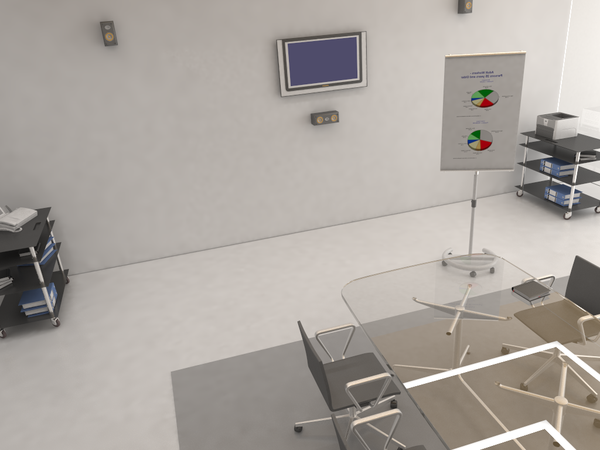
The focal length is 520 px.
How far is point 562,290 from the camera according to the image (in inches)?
188

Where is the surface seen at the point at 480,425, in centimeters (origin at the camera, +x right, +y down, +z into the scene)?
(86, 96, 248)

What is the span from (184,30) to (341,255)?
9.32 ft

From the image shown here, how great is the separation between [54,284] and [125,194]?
45.8 inches

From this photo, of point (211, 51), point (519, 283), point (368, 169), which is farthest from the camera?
point (368, 169)

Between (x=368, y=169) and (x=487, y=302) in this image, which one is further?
(x=368, y=169)

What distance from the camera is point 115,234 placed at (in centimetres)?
572

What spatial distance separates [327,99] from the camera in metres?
5.85

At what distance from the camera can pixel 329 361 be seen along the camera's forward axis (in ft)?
13.5

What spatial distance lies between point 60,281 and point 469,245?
14.3 feet

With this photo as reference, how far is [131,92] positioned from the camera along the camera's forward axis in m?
5.23

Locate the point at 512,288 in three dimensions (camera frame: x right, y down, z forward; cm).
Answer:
(145, 43, 353)

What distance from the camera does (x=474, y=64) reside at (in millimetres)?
4517

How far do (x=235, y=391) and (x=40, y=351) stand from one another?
188 cm

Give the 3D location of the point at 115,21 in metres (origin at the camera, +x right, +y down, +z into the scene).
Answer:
(-1.76, -1.94, 4.95)

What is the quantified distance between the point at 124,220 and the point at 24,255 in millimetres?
1250

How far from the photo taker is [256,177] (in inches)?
234

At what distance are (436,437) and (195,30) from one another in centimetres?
425

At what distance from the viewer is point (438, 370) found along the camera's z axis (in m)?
2.85

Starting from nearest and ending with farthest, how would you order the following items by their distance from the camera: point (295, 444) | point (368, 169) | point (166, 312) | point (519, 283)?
point (295, 444), point (519, 283), point (166, 312), point (368, 169)

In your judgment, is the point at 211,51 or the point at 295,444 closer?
the point at 295,444

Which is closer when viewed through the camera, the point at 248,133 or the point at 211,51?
the point at 211,51

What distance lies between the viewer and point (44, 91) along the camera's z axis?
500 cm
